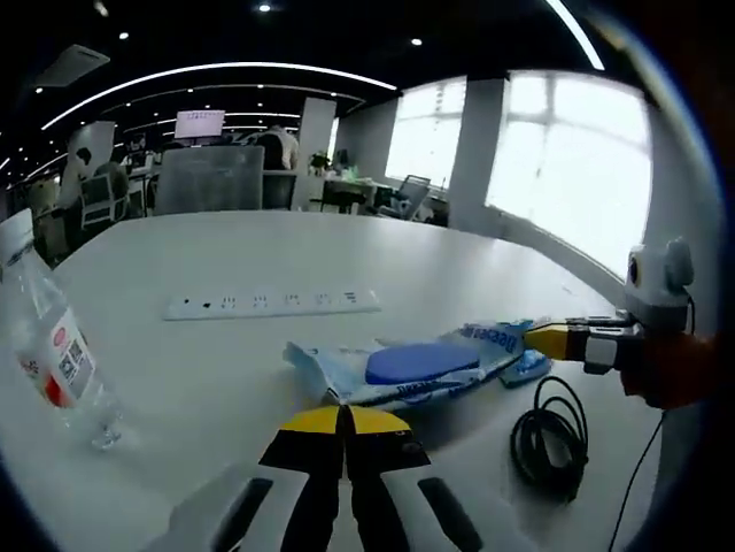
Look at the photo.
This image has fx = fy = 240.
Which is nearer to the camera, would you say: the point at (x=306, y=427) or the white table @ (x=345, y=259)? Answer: When the point at (x=306, y=427) and the white table @ (x=345, y=259) are compared by distance to the camera, the closer is the point at (x=306, y=427).
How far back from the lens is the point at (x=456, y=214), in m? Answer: In this image, the depth of the point at (x=456, y=214) is roughly 2.652 m.
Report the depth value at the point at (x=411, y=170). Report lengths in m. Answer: Along the camera's viewing axis, the point at (x=411, y=170) is 3.395 m out.
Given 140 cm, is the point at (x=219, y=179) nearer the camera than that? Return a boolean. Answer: True
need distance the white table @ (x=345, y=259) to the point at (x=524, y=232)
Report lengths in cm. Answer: The actual distance between the white table @ (x=345, y=259) and the point at (x=524, y=232) is close to 213.7 cm.
